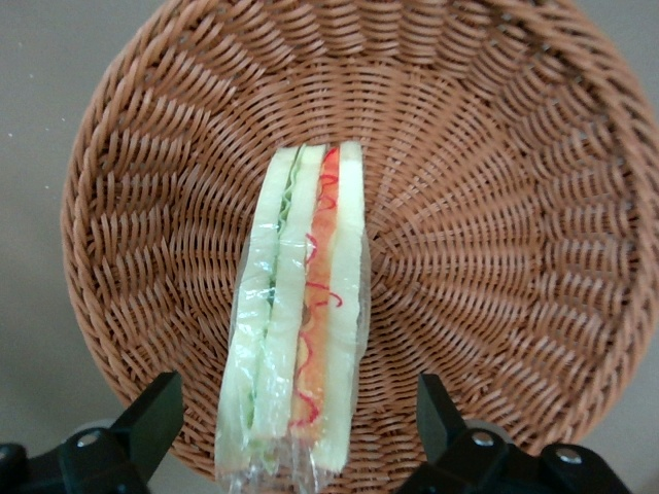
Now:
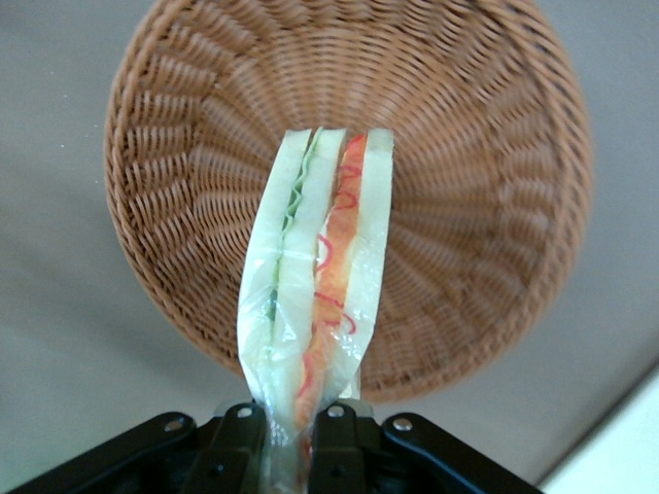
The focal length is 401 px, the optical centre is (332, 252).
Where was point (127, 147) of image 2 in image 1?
[106, 152]
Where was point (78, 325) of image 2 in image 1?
out of view
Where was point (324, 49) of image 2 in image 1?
[373, 88]
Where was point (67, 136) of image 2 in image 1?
[20, 124]
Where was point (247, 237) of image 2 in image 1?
[233, 288]
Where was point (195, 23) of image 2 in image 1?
[233, 21]
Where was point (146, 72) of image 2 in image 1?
[156, 65]
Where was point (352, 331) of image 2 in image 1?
moved
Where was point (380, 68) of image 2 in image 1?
[433, 121]
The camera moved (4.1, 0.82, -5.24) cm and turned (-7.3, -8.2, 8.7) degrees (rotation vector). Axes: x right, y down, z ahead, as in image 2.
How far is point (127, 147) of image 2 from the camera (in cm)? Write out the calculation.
Same point in image 1: (106, 152)
Lens distortion: small
With the camera's turn undone = (106, 152) rotated by (7.3, 8.2, -8.7) degrees = (155, 135)
Disparity in x = 155 - 127 = 28 px
Pixels from centre = 155 - 332 = -177 px
Depth = (focal length × move right - pixels from centre × move ahead) / disparity = (401 × 4.1 - (-177) × (-5.24)) / 28 = (1644.1 - 927.48) / 28 = 716.62 / 28 = 25.6 cm
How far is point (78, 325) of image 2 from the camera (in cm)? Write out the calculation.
Same point in image 1: out of view, so can't triangulate
Depth ≈ 37.8 cm
